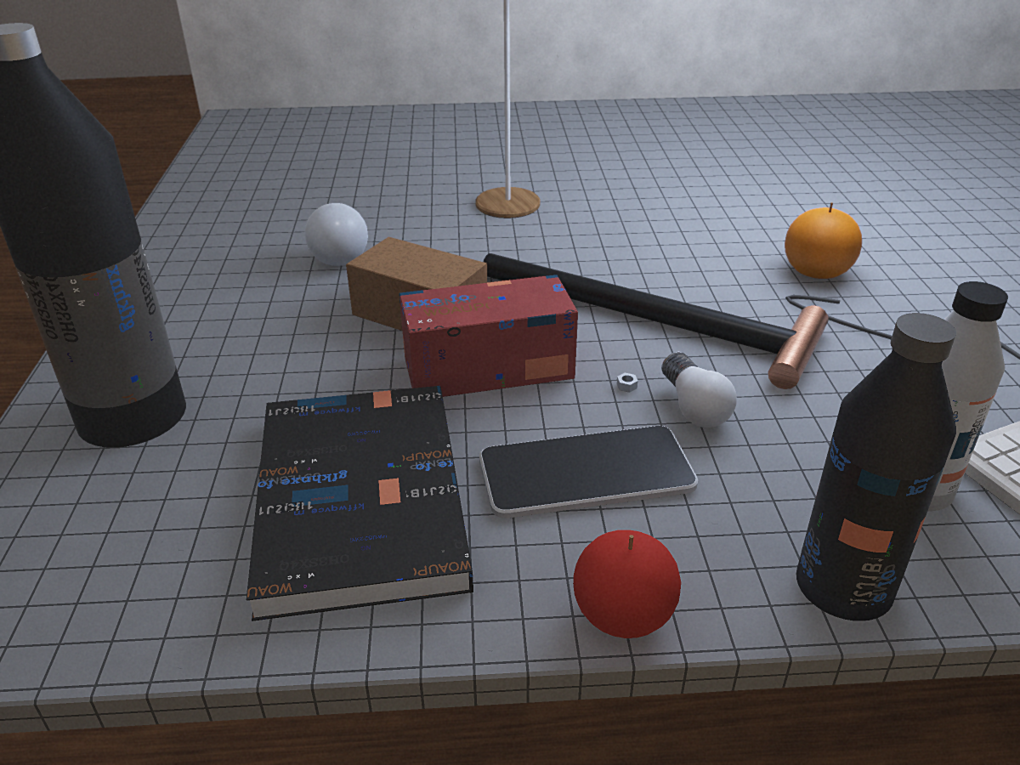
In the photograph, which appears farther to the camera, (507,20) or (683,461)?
(507,20)

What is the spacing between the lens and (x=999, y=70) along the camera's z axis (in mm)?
1430

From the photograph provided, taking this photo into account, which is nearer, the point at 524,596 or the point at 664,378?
the point at 524,596

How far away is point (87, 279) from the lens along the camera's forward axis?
24.49 inches

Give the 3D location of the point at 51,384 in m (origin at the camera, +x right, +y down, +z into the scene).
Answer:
(-0.407, 0.002, 0.777)

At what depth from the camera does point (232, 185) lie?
1138 mm

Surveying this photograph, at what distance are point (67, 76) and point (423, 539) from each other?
3708 millimetres

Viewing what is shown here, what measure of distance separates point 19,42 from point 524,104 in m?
0.936

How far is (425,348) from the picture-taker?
2.381ft

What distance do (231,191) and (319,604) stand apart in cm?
71.7

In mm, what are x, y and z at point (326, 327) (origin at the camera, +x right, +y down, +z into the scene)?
(-178, -53, 853)

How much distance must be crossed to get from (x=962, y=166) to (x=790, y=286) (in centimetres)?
45.5

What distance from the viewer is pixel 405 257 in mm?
847

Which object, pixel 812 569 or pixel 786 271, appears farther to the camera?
pixel 786 271

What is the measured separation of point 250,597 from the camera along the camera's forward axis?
55.2 cm

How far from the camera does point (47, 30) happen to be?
3.464 metres

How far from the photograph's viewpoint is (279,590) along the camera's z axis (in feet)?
1.827
